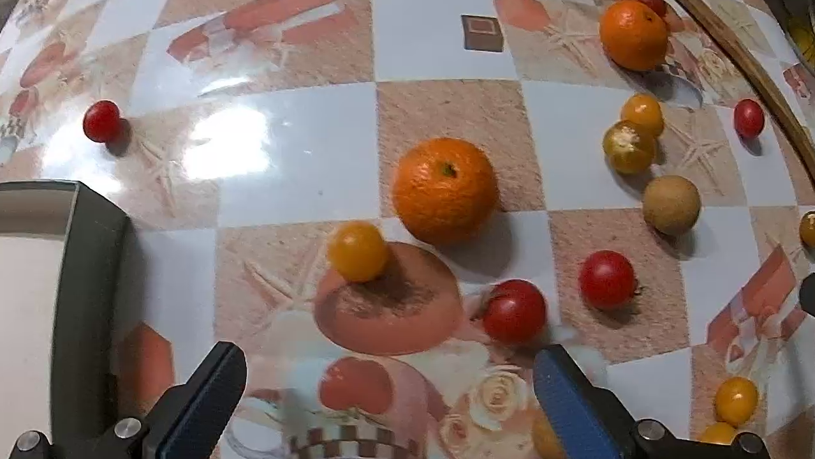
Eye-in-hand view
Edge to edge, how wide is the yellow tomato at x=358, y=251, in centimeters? Just about 2.0 cm.
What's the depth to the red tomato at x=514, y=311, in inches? Approximately 4.7 in.
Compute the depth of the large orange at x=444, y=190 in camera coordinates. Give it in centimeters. About 11.9 cm from the camera.
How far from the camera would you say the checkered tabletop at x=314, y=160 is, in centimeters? Depth: 15.4 cm.
